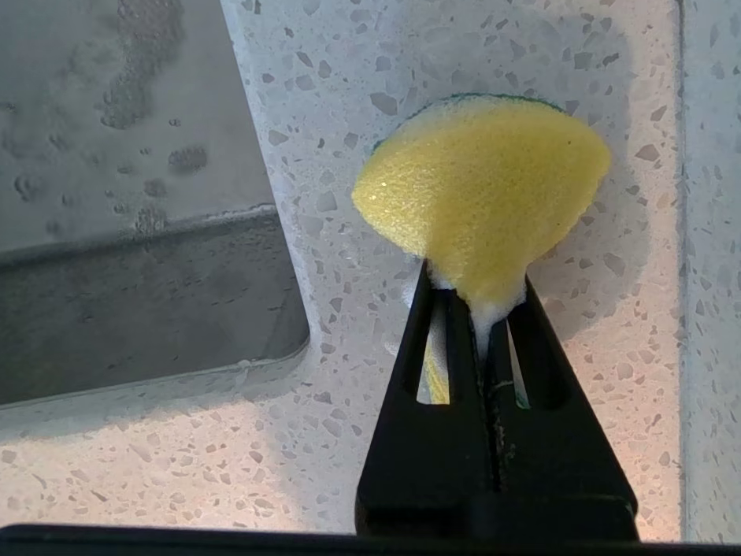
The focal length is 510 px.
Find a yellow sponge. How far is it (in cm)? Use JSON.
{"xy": [483, 185], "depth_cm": 10.0}
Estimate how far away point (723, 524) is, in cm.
14.1
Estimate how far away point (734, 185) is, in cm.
10.7
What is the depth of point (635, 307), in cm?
13.5
